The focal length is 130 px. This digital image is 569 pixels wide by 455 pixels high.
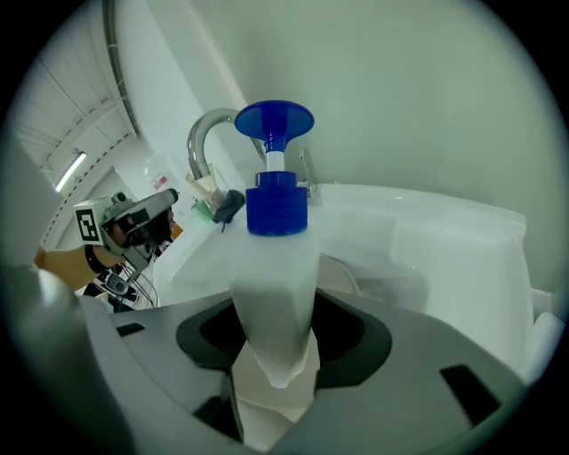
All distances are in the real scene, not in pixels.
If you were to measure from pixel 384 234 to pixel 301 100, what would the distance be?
0.388m

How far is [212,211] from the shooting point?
0.571 meters

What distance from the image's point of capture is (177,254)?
45.7 centimetres

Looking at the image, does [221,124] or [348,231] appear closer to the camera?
[348,231]

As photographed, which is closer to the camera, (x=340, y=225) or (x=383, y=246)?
(x=383, y=246)

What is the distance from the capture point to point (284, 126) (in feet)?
0.222

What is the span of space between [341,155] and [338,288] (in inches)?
13.83

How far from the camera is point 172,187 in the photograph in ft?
3.741

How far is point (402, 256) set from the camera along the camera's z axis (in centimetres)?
16.9

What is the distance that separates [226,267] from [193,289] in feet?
0.483

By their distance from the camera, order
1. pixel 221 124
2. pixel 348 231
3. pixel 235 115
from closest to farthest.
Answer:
pixel 235 115 < pixel 348 231 < pixel 221 124

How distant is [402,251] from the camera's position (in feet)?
0.565

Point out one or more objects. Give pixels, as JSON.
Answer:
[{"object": "bottle", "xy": [274, 293]}]

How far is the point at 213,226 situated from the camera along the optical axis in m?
0.514

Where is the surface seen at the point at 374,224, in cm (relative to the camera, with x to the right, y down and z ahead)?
(16.3, -0.2, 21.8)

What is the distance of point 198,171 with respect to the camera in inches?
6.02

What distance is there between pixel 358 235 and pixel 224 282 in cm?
46.1

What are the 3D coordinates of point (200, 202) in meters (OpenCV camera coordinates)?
(-0.370, -0.101, 0.527)
